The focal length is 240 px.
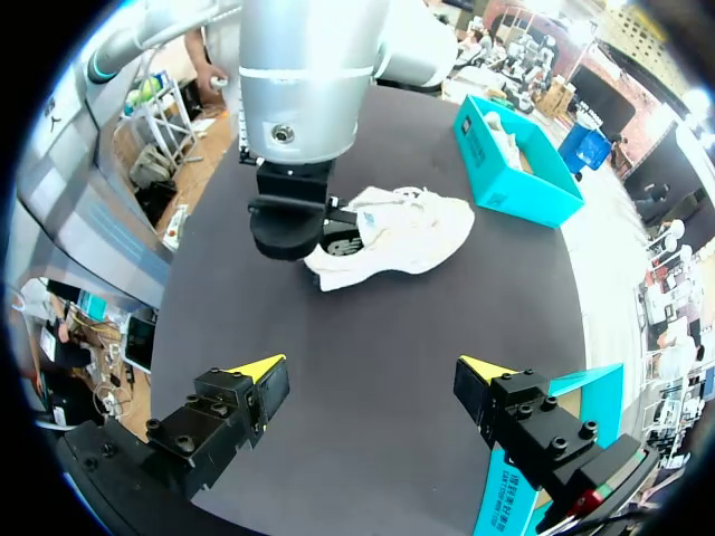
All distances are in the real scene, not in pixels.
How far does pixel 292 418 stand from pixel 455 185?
58.3 cm

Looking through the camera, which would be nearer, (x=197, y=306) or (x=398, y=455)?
(x=398, y=455)

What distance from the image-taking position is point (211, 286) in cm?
34.9

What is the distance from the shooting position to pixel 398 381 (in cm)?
34.0

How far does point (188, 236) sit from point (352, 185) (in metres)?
0.37

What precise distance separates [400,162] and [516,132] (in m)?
0.50

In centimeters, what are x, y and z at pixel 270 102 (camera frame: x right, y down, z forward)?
(-6.4, -10.8, 10.8)

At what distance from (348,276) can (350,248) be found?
41 mm

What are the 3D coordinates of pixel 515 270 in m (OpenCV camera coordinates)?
(0.313, -0.009, 0.450)

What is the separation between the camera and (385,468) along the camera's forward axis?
0.918 feet

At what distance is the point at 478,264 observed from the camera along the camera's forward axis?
0.44 metres

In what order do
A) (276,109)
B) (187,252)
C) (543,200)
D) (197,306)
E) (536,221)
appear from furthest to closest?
(536,221)
(543,200)
(187,252)
(197,306)
(276,109)

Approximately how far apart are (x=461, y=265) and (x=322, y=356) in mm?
303

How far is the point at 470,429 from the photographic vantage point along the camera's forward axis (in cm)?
31.8

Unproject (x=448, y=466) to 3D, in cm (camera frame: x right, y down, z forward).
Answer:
(12.9, 32.8, 28.8)

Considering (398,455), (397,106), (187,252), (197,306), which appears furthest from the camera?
(397,106)

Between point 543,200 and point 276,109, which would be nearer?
point 276,109

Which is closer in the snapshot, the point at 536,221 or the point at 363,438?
the point at 363,438

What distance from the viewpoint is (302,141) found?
13.8cm

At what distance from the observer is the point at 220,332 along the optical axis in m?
0.33

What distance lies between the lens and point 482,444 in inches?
12.06

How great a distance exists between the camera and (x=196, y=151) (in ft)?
4.71

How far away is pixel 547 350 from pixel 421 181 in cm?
48.0
